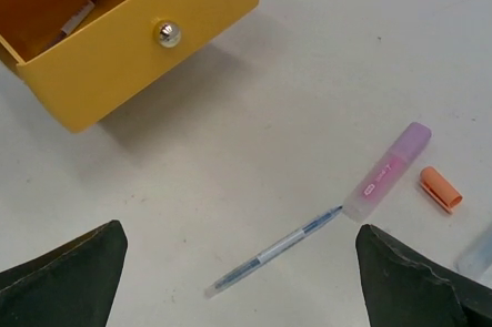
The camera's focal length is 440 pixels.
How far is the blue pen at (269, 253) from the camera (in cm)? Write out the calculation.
True size ~ 14.6 cm
Edge pixels: (206, 294), (341, 208)
Size in pixels = sqrt((341 - 206)**2 + (294 - 208)**2) = 160 px
Distance = focal length * true size / size in pixels = 440 * 14.6 / 160 = 40.1 cm
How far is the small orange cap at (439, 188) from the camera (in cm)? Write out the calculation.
True size ~ 4.2 cm
Edge pixels: (422, 172), (456, 205)
Size in pixels = sqrt((456 - 422)**2 + (205 - 172)**2) = 47 px
Distance = focal length * true size / size in pixels = 440 * 4.2 / 47 = 39.3 cm
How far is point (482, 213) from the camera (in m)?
0.385
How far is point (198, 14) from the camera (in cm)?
38.2
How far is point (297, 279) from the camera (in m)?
0.378
